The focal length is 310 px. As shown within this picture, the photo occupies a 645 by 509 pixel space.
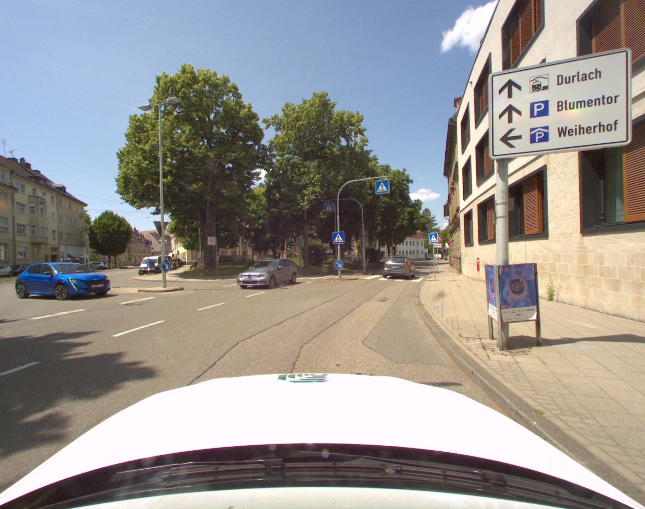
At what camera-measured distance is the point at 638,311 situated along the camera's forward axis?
20.8ft

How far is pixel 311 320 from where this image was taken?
23.8ft

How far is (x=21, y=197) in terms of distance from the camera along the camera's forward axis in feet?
140

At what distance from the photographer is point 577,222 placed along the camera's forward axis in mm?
8096

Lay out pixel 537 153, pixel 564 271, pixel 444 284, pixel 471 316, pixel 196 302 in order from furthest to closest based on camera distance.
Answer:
pixel 444 284, pixel 196 302, pixel 564 271, pixel 471 316, pixel 537 153

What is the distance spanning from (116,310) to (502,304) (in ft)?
30.8

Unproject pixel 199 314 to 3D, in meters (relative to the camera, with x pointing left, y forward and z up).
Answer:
(3.28, 7.86, -1.58)

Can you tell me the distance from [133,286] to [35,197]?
46.1 metres

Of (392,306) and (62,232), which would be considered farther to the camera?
(62,232)

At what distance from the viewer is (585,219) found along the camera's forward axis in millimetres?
7817

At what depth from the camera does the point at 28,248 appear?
143 feet

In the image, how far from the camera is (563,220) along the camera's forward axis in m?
8.67

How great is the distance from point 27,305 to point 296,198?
1885 cm

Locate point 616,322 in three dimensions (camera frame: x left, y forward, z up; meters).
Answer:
(-5.55, 6.28, -1.28)

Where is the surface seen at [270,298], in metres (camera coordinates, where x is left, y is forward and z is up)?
(1.93, 10.97, -1.57)

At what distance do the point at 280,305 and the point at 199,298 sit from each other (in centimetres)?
360

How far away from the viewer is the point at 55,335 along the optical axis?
560 cm

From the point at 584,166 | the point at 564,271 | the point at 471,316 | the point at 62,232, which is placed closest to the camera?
the point at 471,316

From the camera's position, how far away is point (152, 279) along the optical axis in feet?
68.9

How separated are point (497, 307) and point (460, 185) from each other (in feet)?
65.5

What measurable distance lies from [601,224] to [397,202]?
138 ft

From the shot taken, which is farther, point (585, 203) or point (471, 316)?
point (585, 203)

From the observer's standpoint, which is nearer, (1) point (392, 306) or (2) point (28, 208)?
(1) point (392, 306)
